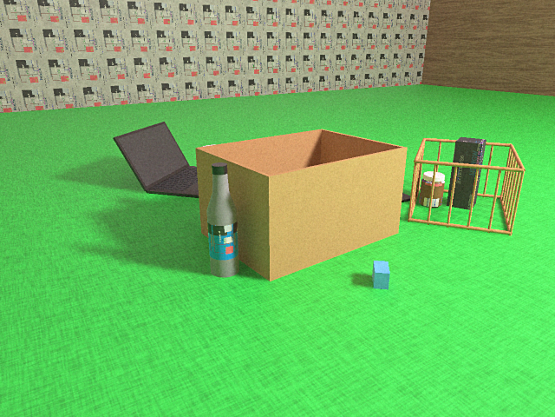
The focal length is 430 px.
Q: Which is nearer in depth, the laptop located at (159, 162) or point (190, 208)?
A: It looks like point (190, 208) is nearer.
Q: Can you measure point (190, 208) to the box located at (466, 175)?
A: Somewhere around 2.6 feet.
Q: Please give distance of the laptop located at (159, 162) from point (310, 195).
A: My estimate is 2.6 feet.
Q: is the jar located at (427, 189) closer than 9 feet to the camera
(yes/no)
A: Yes.
